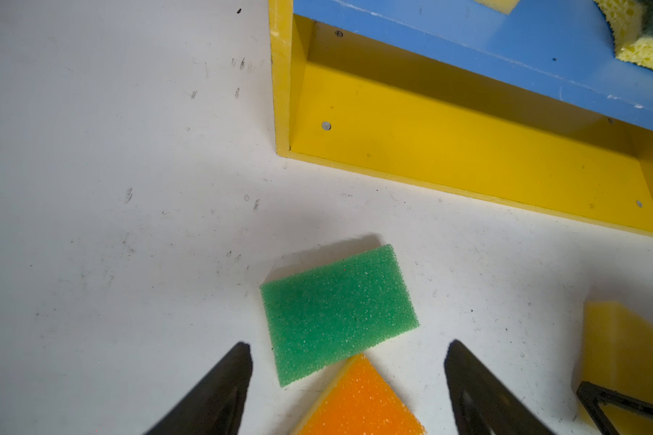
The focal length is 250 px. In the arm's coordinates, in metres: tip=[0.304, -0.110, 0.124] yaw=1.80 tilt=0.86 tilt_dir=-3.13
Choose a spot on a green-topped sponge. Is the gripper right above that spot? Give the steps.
Green-topped sponge: at (336, 312)
Going straight down, the gripper lands at: (313, 334)
Offset right in the picture: about 0.017 m
Offset up in the picture: about 0.014 m
Picture right, in the arm's axes = (cos(yaw), sin(yaw)) = (cos(1.80), sin(1.80)) = (-0.227, 0.974)
Picture up, in the arm's axes = (-sin(yaw), cos(yaw)) = (-0.974, -0.227)
Move = offset right * picture right + offset up * picture up = 0.017 * (-0.227, 0.974) + 0.014 * (-0.974, -0.227) = (-0.017, 0.013) m
Target = tip + move = (0.304, -0.110) + (-0.017, 0.013) = (0.287, -0.097) m
Distance to move = sqrt((-0.017)^2 + 0.013^2) = 0.021 m
Lined up (within 0.02 m)? 0.021 >= 0.02, so no
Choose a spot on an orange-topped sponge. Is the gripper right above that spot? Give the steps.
Orange-topped sponge: at (358, 403)
Going straight down, the gripper lands at: (313, 334)
Offset right in the picture: about 0.033 m
Offset up in the picture: about -0.042 m
Picture right, in the arm's axes = (cos(yaw), sin(yaw)) = (cos(1.80), sin(1.80)) = (-0.227, 0.974)
Picture up, in the arm's axes = (-sin(yaw), cos(yaw)) = (-0.974, -0.227)
Move = offset right * picture right + offset up * picture up = 0.033 * (-0.227, 0.974) + (-0.042) * (-0.974, -0.227) = (0.033, 0.042) m
Target = tip + move = (0.304, -0.110) + (0.033, 0.042) = (0.337, -0.068) m
Distance to move = sqrt(0.033^2 + 0.042^2) = 0.053 m
Lined up (within 0.02 m)? 0.053 >= 0.02, so no
